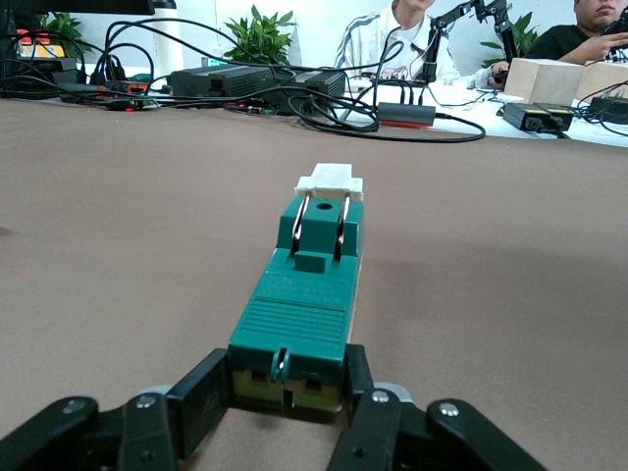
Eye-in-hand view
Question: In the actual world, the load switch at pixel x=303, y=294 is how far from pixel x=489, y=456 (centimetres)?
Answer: about 9.1cm

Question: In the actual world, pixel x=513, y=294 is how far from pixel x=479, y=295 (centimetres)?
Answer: about 2.1cm

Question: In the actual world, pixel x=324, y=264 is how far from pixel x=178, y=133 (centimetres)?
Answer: about 42.0cm

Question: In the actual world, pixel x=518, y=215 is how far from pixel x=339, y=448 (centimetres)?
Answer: about 29.2cm

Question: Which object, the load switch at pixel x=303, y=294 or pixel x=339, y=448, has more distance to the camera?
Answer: the load switch at pixel x=303, y=294

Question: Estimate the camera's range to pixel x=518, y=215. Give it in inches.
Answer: about 12.6in

